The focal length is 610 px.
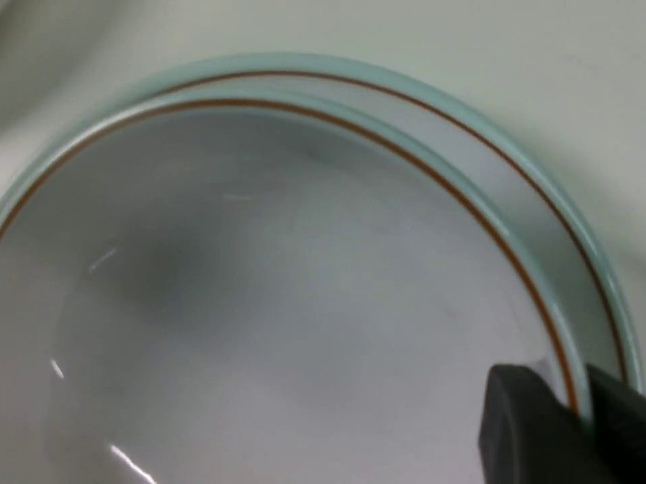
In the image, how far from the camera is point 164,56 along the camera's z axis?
0.619ft

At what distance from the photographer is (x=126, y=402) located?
0.181 m

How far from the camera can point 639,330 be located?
0.548 ft

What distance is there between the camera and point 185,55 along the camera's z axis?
0.188m

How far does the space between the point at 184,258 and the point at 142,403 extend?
4.5 centimetres

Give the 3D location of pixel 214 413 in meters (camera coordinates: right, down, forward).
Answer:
(-0.032, 0.050, 0.178)

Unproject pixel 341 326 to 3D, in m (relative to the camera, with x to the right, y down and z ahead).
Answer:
(0.005, 0.024, 0.171)

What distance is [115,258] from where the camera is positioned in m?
0.180

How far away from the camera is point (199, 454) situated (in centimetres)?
17.8

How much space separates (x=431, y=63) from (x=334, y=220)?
0.181 feet

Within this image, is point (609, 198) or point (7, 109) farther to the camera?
point (7, 109)

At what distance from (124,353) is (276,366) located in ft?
0.152

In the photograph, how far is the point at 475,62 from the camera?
6.99 inches

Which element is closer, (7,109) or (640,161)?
(640,161)

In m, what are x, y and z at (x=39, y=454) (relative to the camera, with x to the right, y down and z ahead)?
(-0.082, 0.062, 0.176)

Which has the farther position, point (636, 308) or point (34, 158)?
point (34, 158)

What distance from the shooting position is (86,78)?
19.1 cm

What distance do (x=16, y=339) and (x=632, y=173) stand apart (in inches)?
7.10

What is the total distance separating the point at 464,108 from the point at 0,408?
0.157 m

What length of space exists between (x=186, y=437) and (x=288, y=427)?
31 millimetres

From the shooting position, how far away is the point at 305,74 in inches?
7.02
